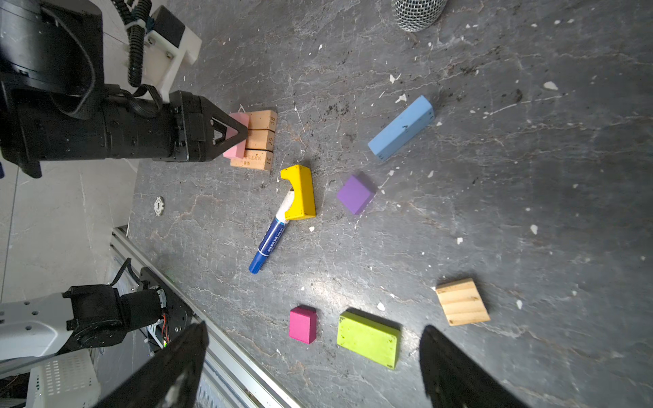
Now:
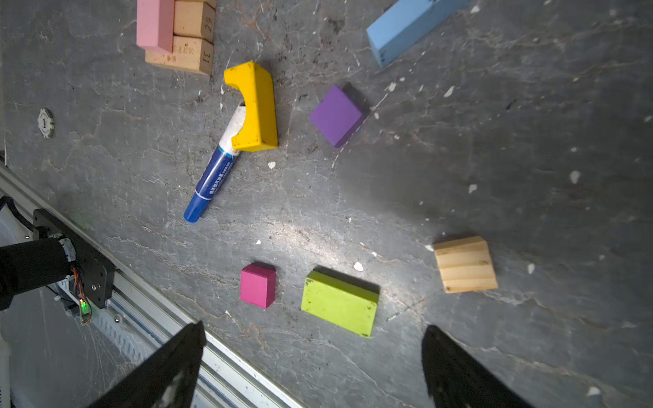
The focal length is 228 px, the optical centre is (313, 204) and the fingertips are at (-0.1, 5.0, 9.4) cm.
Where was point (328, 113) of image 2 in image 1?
[349, 191]
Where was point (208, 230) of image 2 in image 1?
[265, 280]
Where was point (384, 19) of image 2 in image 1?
[380, 134]
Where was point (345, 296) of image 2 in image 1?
[371, 331]
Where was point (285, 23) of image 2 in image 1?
[318, 137]
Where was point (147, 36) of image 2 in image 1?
[230, 151]
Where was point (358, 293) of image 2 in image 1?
[381, 328]
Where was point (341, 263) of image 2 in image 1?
[367, 304]
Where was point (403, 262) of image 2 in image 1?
[415, 302]
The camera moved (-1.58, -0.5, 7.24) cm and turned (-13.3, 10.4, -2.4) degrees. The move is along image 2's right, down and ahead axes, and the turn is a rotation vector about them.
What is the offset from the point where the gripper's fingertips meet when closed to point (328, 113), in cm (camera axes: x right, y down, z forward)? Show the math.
Same point in image 1: (349, 191)
Lens distortion: small, but non-square pixels can throw off triangulation
Depth by eye: about 16.7 cm
Right of the camera: about 1.1 cm
Down from the camera: about -6.3 cm
From the fingertips = (right, down, depth) - fingertips = (1.1, -6.3, 16.7) - (-0.1, 5.0, 9.4) = (1.2, -11.3, 7.3) cm
Is that point where the fingertips would close? no
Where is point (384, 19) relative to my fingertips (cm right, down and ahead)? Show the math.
Same point in image 1: (380, 134)
Lens distortion: small
With the camera's turn undone = (380, 134) rotated by (13.3, -10.4, 2.4) degrees = (345, 77)
Shift in y = 77 - 19 = 58 px
Pixels from centre = 77 - 204 = -127 px
Depth = (focal length * move down - pixels from centre * move ahead) / shift = (228 * (-0.5) - (-127) * 7.24) / 58 = (-114 - (-919.48)) / 58 = 805.48 / 58 = 13.9 cm
Right of the camera: about 4.4 cm
Down from the camera: about -10.6 cm
From the fingertips = (right, down, depth) - fingertips = (4.4, -10.6, 13.9) - (-0.1, 5.0, 9.4) = (4.5, -15.6, 4.5) cm
Is that point where the fingertips would close? no
